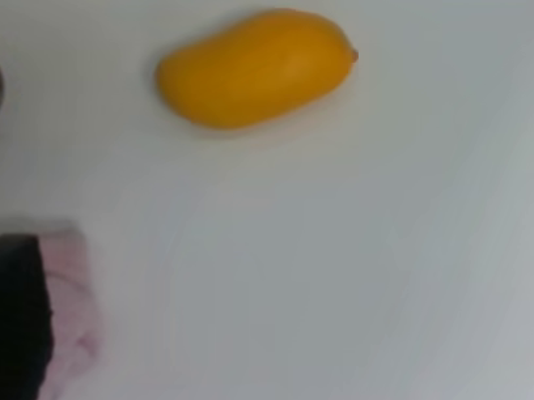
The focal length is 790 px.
Check: the mango located at <254, 64> lies to the left of the end effector? Answer in JSON. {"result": true}
Distance from the jaw tips to the mango located at <254, 64> along the approach axis (centimeters)? Answer in JSON. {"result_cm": 35.1}
